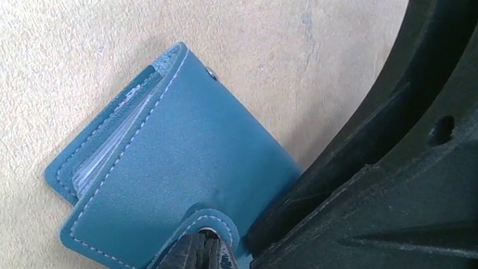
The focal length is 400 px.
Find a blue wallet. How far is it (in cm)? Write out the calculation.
Position in the image: (174, 168)
Edges: (104, 264), (253, 116)
Size in pixels = √((253 − 104)² + (264 − 116)²) = 210 px
Physical size ≈ 8.0 cm
Distance = focal length × physical size / size in pixels = 400 × 8.0 / 210 = 15.2 cm
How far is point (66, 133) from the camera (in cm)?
14.3
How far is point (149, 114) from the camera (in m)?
0.14
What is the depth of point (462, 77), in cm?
10.6
